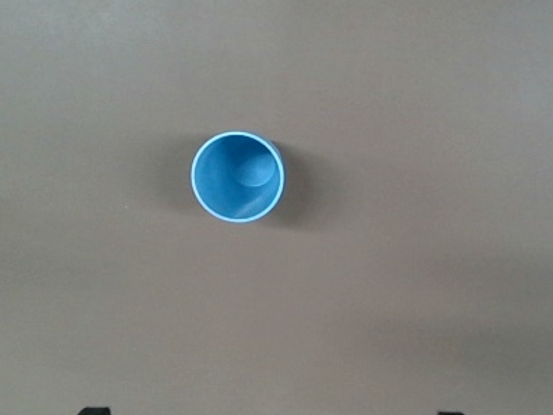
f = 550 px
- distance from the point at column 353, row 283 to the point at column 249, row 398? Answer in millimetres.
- 182 millimetres
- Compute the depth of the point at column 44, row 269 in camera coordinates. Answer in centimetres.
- 61.8 centimetres
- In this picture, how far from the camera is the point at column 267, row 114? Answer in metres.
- 0.565 metres
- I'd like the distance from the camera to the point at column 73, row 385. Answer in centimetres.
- 64.4 centimetres
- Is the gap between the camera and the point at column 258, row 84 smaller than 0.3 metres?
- no
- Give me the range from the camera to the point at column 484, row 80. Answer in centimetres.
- 54.0 centimetres
